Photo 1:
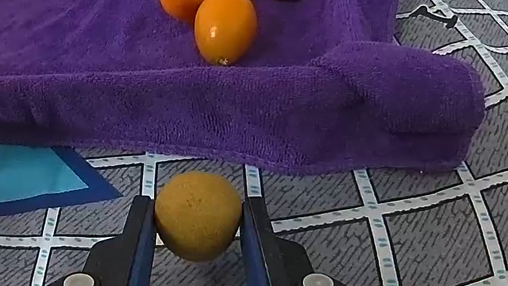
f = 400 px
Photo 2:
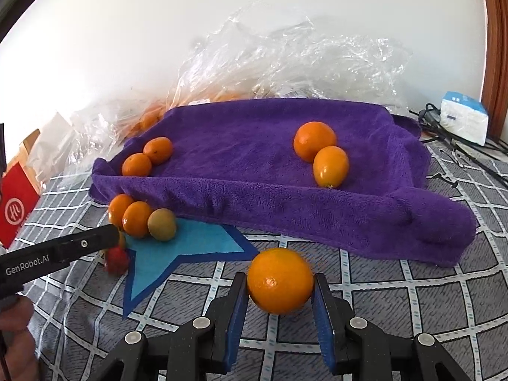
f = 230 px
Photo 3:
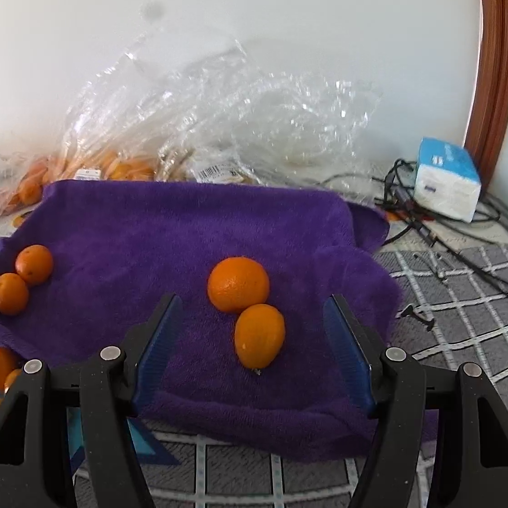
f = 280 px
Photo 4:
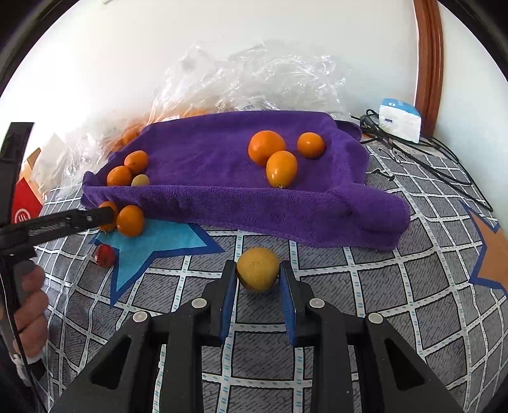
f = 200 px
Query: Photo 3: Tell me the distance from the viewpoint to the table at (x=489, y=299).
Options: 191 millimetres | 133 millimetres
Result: 191 millimetres
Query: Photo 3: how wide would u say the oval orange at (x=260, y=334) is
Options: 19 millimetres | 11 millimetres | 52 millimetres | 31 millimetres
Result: 31 millimetres
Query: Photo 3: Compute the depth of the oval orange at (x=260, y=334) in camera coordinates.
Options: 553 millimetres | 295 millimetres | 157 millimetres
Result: 157 millimetres
